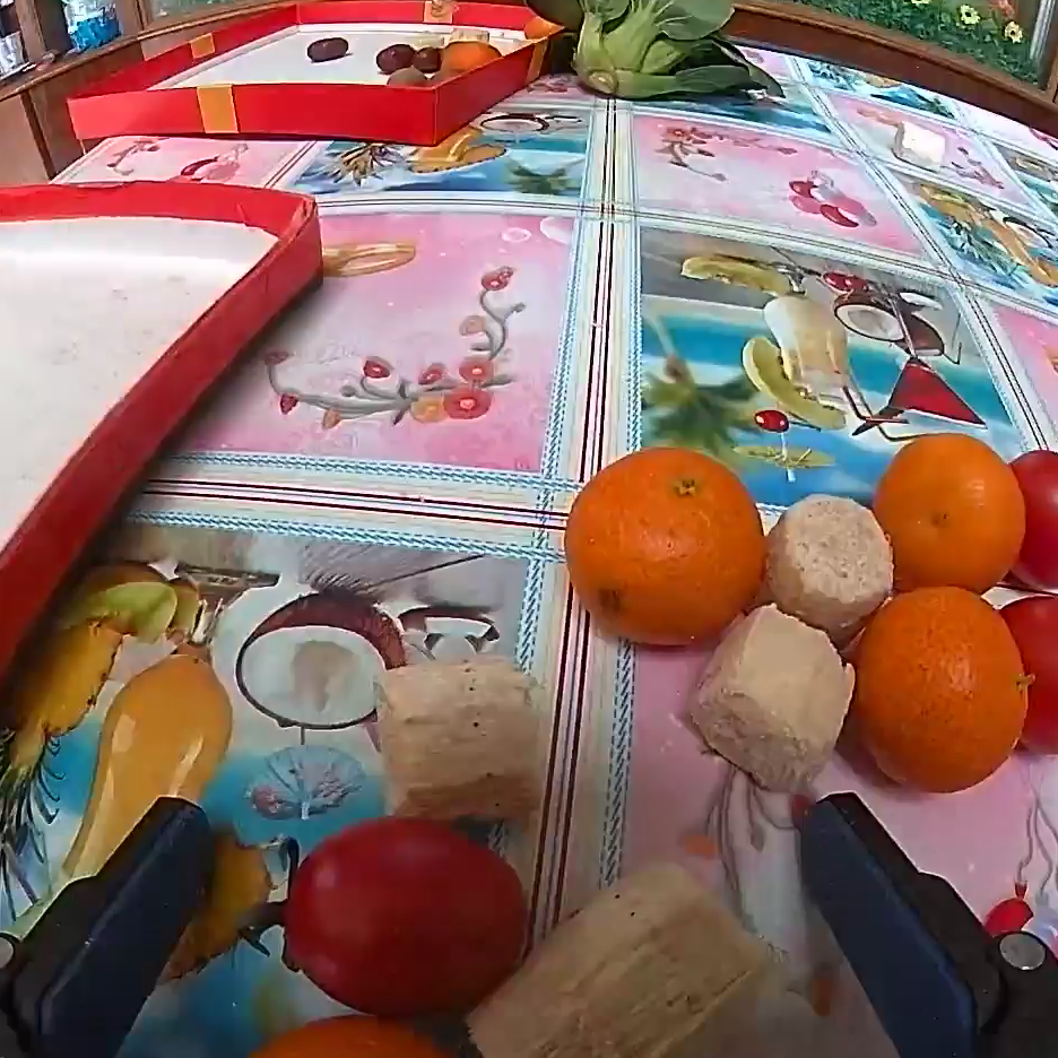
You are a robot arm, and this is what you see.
Reading across the image the way English is read, which one comes earlier, the red tomato at column 405, row 917 or the orange at column 662, row 535? Answer: the red tomato
After a 90-degree counterclockwise rotation of the image, is the orange at column 662, row 535 positioned above or below the red tomato at column 405, row 917? Answer: above
When the red-rimmed white tray at column 78, row 326 is dragged toward the photo's centre, which side of it leads, right or left? Answer: right
To push the red-rimmed white tray at column 78, row 326 off the farther of the photo's left and right edges, which side of it do I poke, left or right? Answer: left
